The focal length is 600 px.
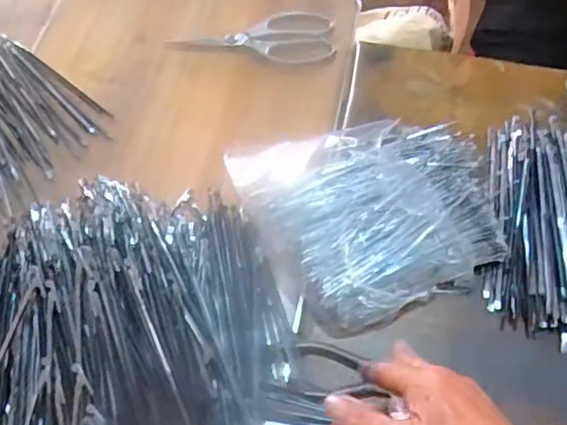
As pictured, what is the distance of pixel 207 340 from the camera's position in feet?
1.685

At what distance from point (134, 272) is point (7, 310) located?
13.5 cm

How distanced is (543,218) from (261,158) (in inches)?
10.89

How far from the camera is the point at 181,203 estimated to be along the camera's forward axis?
618 millimetres

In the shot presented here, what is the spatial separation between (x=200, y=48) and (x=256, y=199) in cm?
23.1

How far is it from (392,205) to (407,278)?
68 mm

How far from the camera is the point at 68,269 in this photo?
500 millimetres

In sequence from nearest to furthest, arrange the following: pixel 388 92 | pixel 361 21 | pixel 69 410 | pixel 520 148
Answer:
pixel 69 410
pixel 520 148
pixel 388 92
pixel 361 21

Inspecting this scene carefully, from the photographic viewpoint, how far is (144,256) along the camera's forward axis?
0.503 metres

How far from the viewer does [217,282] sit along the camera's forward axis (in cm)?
55.9

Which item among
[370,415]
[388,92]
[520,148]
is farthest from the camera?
[388,92]

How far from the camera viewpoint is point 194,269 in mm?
553

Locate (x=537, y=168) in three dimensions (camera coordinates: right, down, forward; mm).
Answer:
(249, -44, 611)

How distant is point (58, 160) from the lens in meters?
0.647

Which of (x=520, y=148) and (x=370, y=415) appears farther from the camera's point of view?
(x=520, y=148)

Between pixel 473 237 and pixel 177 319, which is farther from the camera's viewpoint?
pixel 473 237

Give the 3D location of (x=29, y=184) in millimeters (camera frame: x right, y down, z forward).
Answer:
(-272, -30, 630)

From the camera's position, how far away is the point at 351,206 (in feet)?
1.844

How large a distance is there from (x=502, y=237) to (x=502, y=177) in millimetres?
64

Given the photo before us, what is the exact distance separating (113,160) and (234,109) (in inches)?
5.82

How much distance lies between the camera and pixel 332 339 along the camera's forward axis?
56.1 centimetres

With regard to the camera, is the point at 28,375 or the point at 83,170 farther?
the point at 83,170

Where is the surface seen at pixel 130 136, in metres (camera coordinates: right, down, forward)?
(-0.171, -0.085, 0.666)
